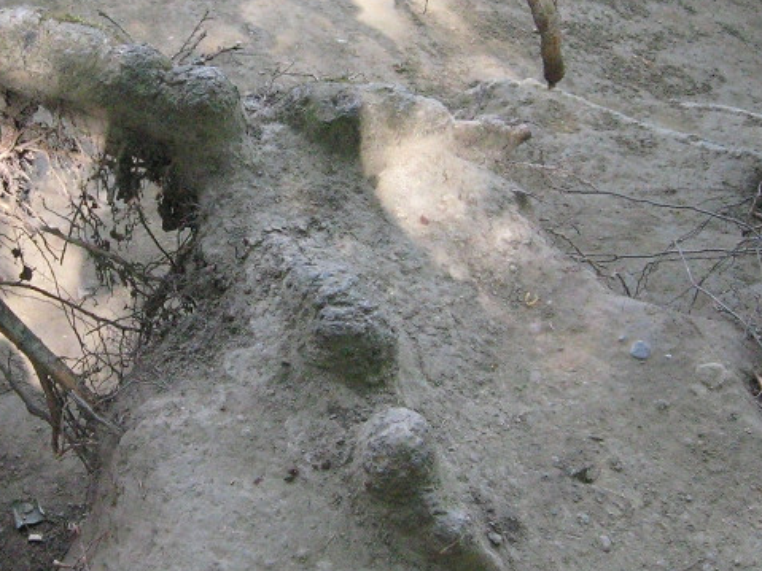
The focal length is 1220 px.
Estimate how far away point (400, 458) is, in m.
2.275
